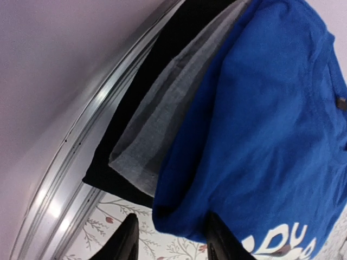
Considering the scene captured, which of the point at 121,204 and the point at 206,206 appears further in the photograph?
the point at 121,204

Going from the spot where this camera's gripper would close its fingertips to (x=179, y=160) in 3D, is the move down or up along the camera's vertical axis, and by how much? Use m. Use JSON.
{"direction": "up", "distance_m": 0.035}

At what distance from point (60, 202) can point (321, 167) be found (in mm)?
237

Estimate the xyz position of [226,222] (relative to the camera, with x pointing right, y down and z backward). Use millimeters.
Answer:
(29, 50, -87)

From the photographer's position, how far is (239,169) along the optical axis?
93mm

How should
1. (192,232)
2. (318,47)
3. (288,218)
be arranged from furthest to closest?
1. (318,47)
2. (288,218)
3. (192,232)

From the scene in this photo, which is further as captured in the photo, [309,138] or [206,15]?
[206,15]

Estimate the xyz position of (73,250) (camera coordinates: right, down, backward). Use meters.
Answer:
(-0.097, 0.122, -0.137)

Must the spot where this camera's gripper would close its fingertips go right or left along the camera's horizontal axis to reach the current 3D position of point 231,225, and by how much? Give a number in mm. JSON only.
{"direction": "right", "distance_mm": 32}

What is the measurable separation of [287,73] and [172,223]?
12.8 cm

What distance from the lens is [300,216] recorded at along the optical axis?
11.1cm

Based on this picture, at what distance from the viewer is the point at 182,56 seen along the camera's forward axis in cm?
12.6

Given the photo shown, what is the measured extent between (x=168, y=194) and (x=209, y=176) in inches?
0.89

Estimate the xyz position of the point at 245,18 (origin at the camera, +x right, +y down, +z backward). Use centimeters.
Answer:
(6.0, -8.9, -12.4)

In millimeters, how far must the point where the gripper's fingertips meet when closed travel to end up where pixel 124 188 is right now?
48

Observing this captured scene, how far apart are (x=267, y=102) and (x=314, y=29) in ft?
0.378

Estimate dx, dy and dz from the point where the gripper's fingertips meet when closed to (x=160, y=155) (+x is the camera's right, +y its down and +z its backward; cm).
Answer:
(-0.7, -3.6, -1.1)

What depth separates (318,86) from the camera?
0.130 metres

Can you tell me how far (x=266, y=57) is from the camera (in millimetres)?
109

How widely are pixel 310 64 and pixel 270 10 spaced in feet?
0.200

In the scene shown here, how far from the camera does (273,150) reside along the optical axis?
105 millimetres

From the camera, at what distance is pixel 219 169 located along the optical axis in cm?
8.8

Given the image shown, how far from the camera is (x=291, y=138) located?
0.112 m

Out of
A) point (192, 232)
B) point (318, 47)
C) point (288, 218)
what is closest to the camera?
point (192, 232)

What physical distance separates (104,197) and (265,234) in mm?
129

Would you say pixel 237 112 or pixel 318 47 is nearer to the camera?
pixel 237 112

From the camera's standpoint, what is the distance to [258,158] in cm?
9.9
